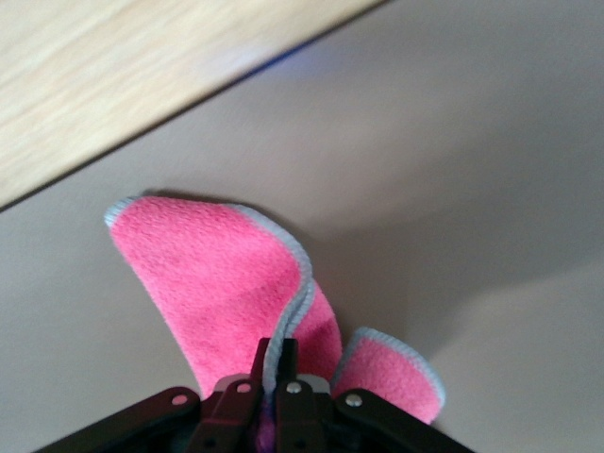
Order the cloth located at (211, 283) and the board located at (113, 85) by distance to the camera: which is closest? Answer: the board
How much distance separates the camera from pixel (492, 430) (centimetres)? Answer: 22.4 cm
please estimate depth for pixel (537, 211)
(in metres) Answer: 0.162 m
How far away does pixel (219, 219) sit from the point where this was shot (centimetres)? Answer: 15.5 cm
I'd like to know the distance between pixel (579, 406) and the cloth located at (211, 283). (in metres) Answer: 0.223 m
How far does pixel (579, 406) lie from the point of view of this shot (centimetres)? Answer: 21.2 cm
